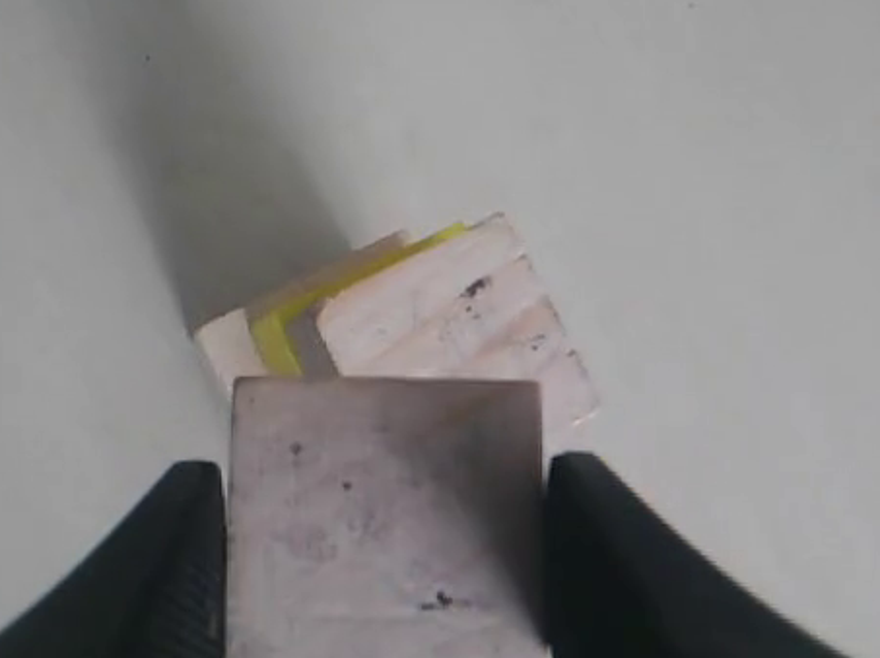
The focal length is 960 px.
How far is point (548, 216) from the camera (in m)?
0.422
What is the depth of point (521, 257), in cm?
21.2
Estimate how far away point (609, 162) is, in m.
0.432
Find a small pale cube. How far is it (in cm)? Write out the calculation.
Position in the image: (385, 495)
Opposite edges: (230, 538), (539, 538)
Size in the image = 539 - 230 = 309 px
True size ~ 3.6 cm
Depth = focal length * true size / size in the image = 960 * 3.6 / 309 = 11.2 cm
